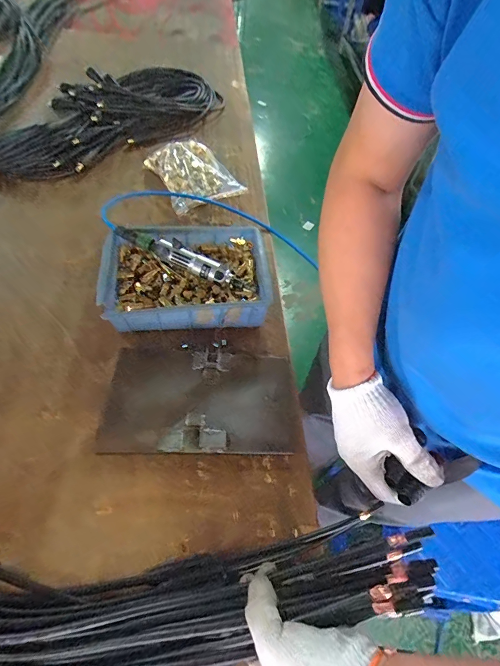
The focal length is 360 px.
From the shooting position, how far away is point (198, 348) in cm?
65.0

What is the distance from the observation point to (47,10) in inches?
53.19

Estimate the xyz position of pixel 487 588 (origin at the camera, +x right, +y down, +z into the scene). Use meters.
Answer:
(0.512, 0.552, 0.775)

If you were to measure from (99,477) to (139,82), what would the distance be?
1123 mm

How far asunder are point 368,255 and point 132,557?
476mm

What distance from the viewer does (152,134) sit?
1038 mm

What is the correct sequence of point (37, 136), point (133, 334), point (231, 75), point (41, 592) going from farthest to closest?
1. point (231, 75)
2. point (37, 136)
3. point (133, 334)
4. point (41, 592)

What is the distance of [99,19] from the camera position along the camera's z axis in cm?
147.9

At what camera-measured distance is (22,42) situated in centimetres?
109.6

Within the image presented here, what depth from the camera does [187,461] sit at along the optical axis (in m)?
0.540

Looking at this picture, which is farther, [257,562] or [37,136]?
[37,136]

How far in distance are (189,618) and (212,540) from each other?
13.9 cm

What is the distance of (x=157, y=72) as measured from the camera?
3.807ft

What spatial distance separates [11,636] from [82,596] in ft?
0.243

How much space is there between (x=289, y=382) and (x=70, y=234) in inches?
29.26

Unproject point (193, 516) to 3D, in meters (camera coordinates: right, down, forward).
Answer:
(-0.079, 0.259, 0.506)

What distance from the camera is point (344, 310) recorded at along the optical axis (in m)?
0.387

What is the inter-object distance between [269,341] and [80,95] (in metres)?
0.932

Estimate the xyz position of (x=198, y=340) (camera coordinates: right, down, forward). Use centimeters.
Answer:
(-9.5, 1.5, 66.0)

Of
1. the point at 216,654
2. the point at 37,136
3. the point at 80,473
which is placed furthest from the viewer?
the point at 37,136

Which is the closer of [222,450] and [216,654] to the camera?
[216,654]

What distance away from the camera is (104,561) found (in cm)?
46.1

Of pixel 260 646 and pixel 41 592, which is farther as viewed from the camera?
pixel 41 592
